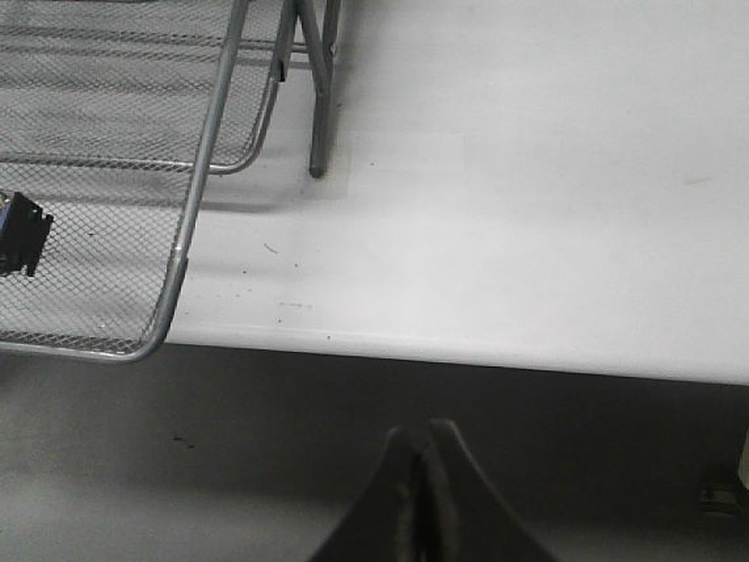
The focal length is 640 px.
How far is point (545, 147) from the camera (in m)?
0.43
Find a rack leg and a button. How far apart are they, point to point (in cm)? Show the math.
Rack leg: at (318, 92), depth ~ 43.0 cm
Button: at (24, 235), depth ~ 30.7 cm
Difference across the image ~ 16.1 cm
Depth difference = 43.0 - 30.7 = 12.3 cm
Total distance = sqrt(difference across the image**2 + depth difference**2) = sqrt(16.1**2 + 12.3**2) = 20.3 cm
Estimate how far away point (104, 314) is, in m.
0.40
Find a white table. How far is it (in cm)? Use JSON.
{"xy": [551, 197], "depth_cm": 41.4}
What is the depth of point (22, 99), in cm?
45.6
